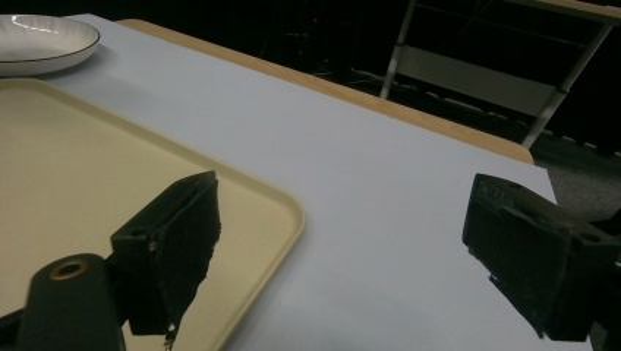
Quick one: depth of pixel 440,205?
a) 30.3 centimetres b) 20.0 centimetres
a)
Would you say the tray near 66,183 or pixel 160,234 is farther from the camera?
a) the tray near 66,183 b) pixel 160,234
a)
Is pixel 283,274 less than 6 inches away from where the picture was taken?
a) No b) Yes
a)
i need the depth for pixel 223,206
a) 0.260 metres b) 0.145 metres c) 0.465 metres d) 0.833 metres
a)
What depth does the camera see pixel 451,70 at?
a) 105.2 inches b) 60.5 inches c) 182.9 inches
b)
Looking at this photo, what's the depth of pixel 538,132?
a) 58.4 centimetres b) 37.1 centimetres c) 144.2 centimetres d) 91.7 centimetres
c)
